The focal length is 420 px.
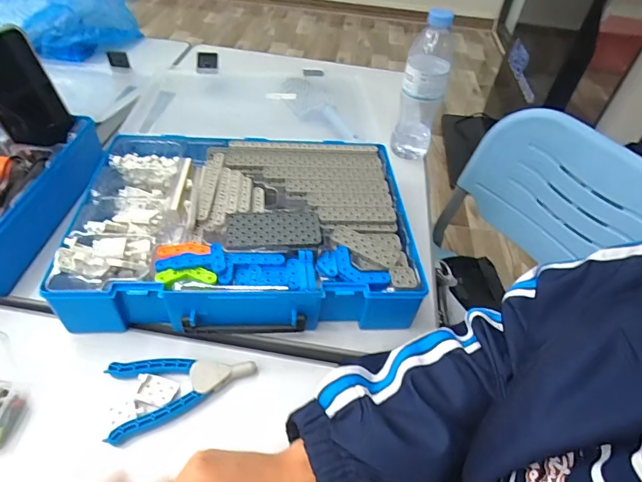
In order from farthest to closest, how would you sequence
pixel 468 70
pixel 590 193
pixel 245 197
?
pixel 468 70
pixel 590 193
pixel 245 197

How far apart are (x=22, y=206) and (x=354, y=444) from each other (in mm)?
413

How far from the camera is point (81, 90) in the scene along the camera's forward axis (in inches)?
32.60

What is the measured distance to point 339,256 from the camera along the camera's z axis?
0.433m

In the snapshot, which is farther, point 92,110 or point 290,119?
point 92,110

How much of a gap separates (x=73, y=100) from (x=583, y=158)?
3.130ft

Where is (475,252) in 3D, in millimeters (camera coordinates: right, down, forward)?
(551, 40, 1493)

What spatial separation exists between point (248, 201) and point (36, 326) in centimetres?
24.8

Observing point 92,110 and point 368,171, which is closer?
point 368,171

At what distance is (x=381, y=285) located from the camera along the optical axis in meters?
0.411

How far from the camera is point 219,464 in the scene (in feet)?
0.962

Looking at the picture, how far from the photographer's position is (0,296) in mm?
437

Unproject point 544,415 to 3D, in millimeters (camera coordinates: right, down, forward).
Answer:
(114, 89, 214)

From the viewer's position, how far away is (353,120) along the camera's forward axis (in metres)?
0.814

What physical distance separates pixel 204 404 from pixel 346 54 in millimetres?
2515

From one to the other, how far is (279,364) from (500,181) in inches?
22.27

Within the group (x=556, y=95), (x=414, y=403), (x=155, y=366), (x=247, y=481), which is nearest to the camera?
(x=247, y=481)

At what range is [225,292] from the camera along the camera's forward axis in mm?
397

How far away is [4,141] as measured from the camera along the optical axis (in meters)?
0.518

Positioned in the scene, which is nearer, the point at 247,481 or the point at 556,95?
the point at 247,481

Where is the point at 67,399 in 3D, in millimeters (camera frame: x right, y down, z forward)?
(-227, 142, 375)

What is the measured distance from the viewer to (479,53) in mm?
2552

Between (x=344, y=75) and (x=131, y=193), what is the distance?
1.580 ft
